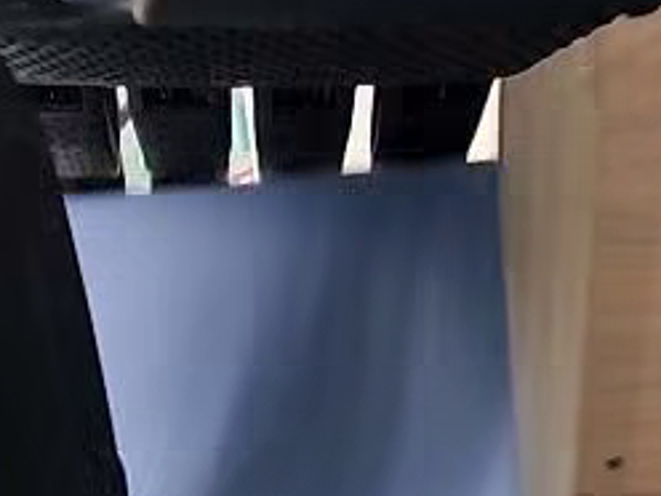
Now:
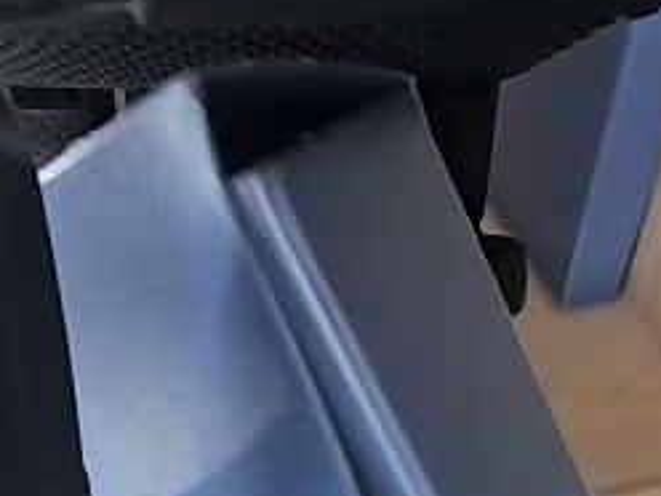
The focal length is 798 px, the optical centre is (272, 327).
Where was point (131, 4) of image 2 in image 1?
on the gripper
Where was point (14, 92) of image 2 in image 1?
on the gripper
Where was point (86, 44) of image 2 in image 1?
on the gripper
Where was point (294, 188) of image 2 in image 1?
moved
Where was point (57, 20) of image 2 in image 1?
on the gripper
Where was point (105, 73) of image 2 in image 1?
on the gripper
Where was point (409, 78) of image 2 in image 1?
on the gripper
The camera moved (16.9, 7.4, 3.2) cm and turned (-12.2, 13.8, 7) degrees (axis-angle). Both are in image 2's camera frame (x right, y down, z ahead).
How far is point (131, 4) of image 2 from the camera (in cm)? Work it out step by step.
Same point in image 1: it moves with the camera, so can't triangulate
Estimated depth ≈ 5.8 cm
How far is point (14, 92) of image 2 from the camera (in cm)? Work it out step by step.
Same point in image 1: it moves with the camera, so can't triangulate
Estimated depth ≈ 7.9 cm
